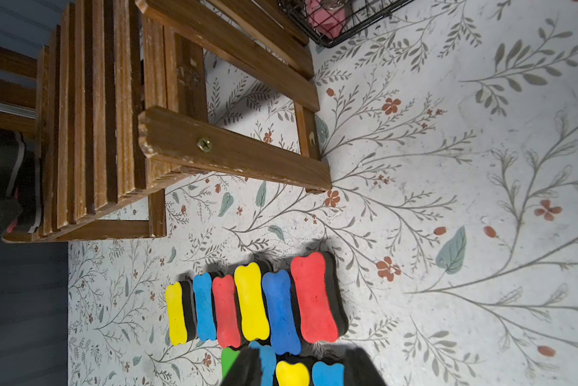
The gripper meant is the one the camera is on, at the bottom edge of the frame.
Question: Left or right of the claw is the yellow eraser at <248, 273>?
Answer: left

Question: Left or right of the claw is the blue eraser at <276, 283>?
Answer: left

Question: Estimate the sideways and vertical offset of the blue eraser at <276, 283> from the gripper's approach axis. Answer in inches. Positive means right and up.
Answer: -1.1, -4.0

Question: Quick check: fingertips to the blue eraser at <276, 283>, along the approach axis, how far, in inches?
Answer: 5.8

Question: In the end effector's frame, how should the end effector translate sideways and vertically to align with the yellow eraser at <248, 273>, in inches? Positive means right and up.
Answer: -2.4, -4.3

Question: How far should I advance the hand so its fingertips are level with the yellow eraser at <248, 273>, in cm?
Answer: 17.2

